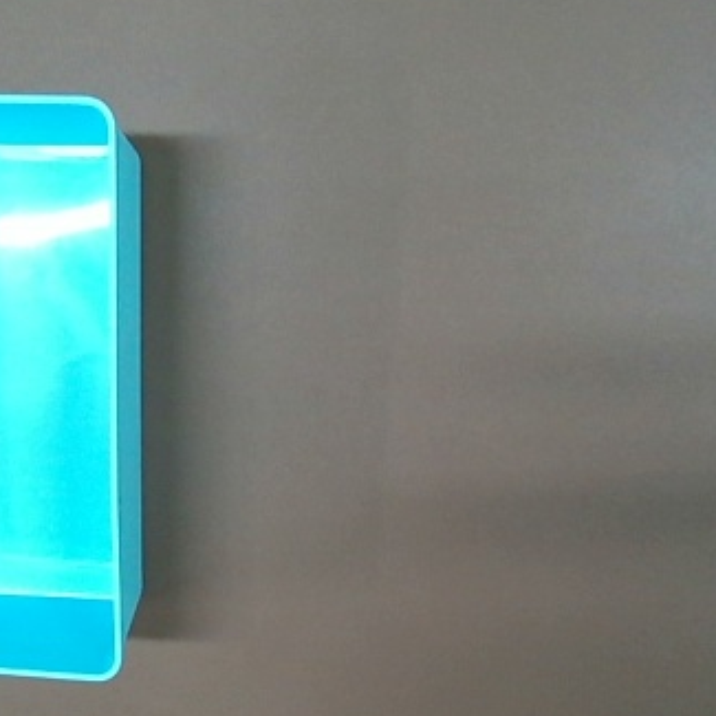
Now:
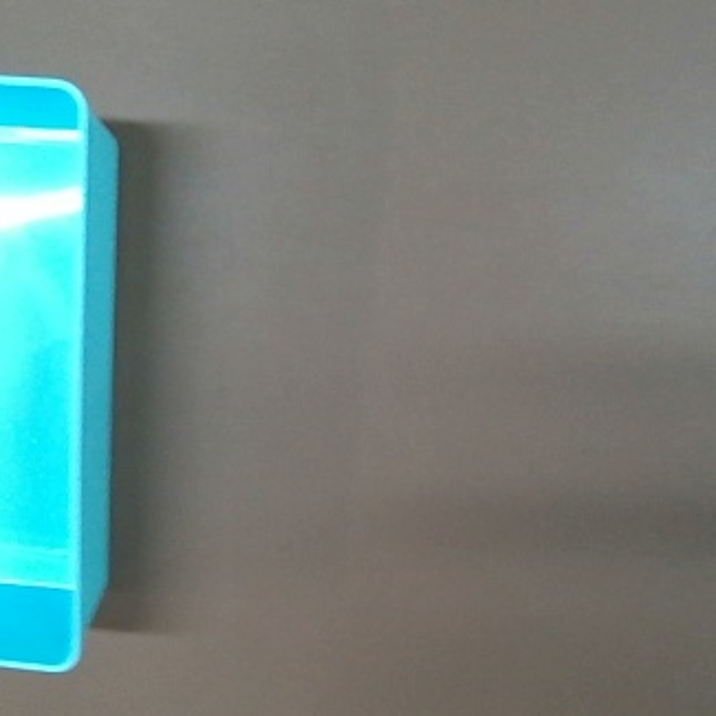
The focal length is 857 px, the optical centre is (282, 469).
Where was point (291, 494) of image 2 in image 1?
[323, 497]
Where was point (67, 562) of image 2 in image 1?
[105, 574]
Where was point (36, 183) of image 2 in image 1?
[62, 200]
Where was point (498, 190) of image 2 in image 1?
[519, 189]
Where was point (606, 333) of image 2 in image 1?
[631, 326]
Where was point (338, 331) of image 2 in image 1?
[364, 334]
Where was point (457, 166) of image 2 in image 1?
[477, 166]
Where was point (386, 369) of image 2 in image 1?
[413, 369]
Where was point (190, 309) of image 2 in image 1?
[217, 318]
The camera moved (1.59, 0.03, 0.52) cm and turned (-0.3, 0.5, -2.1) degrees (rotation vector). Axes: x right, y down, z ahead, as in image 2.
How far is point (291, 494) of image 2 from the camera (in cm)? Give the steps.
Same point in image 1: (323, 497)
Lens distortion: small
Corrected for the turn = (323, 497) rotated by (0.3, -0.5, 2.1) degrees = (315, 494)
Disparity in x = 315 - 291 = 24 px
Pixels from centre = 315 - 282 = 33 px
Depth = (focal length * move right - pixels from centre * move ahead) / disparity = (857 * 1.59 - 33 * 0.52) / 24 = (1362.63 - 17.16) / 24 = 1345.47 / 24 = 56.1 cm
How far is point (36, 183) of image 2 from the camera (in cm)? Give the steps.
Same point in image 1: (62, 200)
Lens distortion: small
Corrected for the turn = (62, 200) rotated by (0.3, -0.5, 2.1) degrees = (64, 186)
Disparity in x = 64 - 36 = 28 px
Pixels from centre = 64 - 282 = -218 px
Depth = (focal length * move right - pixels from centre * move ahead) / disparity = (857 * 1.59 - (-218) * 0.52) / 28 = (1362.63 - (-113.36)) / 28 = 1475.99 / 28 = 52.7 cm
